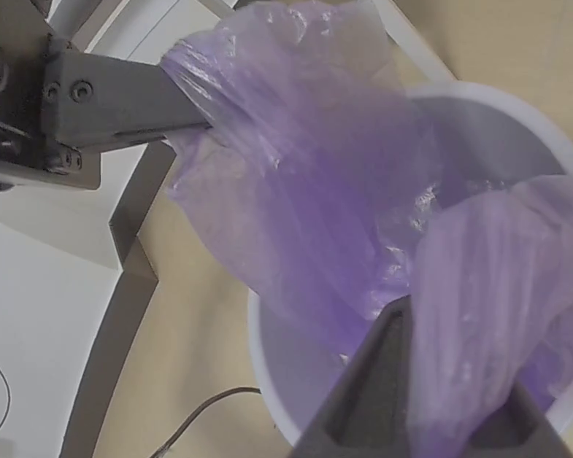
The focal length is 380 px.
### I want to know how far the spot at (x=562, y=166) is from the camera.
13.6 cm or so.

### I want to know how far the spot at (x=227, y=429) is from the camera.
64.7 cm or so.

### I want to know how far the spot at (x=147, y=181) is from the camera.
119.4 cm or so.

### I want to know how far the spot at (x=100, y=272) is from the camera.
93.8 cm or so.

